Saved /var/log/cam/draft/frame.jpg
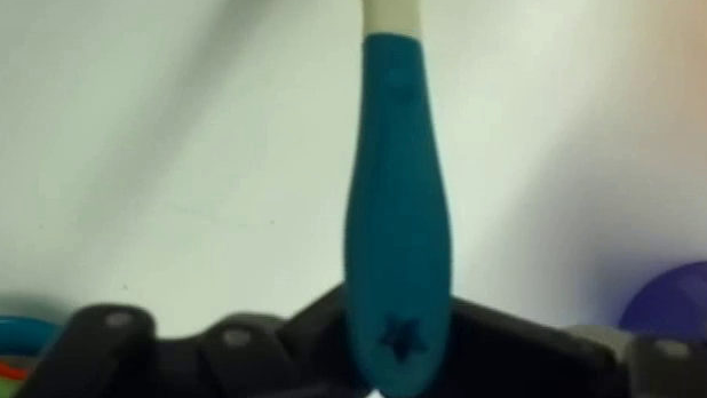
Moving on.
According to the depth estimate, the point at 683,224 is 0.266 m from the camera.
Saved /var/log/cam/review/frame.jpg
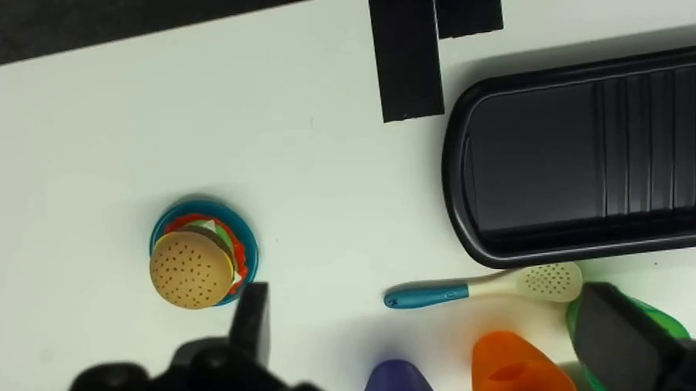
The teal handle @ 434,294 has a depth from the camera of 0.506 m.
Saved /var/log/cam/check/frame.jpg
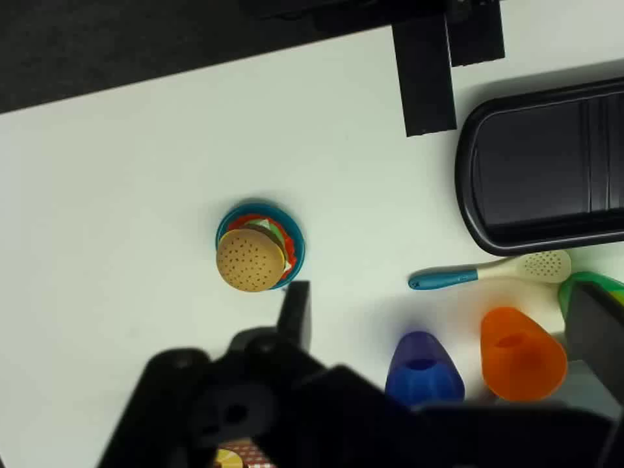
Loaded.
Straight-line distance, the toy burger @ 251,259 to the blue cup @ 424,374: 0.200 m.
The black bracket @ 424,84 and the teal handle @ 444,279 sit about 0.203 m from each other.
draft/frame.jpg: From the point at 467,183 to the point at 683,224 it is 0.064 m.
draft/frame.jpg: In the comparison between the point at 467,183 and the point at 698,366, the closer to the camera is the point at 698,366.
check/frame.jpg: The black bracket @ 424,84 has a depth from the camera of 0.460 m.
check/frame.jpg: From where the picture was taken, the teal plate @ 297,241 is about 0.513 m away.
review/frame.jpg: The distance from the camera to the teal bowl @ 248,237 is 0.495 m.
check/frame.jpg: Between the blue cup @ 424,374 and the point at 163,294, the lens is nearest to the blue cup @ 424,374.
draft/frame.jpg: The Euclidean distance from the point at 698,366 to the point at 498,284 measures 0.143 m.
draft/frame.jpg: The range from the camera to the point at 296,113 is 0.250 m.
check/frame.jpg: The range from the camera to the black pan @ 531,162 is 0.460 m.
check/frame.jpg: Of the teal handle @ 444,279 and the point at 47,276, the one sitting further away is the point at 47,276.
